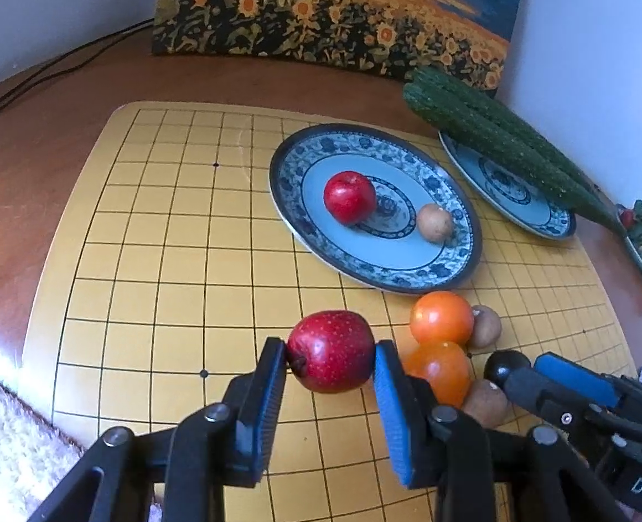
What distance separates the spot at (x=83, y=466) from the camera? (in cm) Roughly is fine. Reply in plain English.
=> From where the picture was taken, the spot at (x=83, y=466) is about 5 cm away.
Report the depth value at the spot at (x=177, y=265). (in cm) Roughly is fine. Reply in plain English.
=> From where the picture was taken, the spot at (x=177, y=265) is about 16 cm away.
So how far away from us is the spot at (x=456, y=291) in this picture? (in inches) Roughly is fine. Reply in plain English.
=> The distance between the lens and the spot at (x=456, y=291) is 8 in.
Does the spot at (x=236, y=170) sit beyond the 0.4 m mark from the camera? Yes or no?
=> No
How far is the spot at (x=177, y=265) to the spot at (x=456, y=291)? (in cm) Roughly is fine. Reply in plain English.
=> Taking depth into account, the spot at (x=177, y=265) and the spot at (x=456, y=291) are 16 cm apart.
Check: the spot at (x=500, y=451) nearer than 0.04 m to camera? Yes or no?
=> No
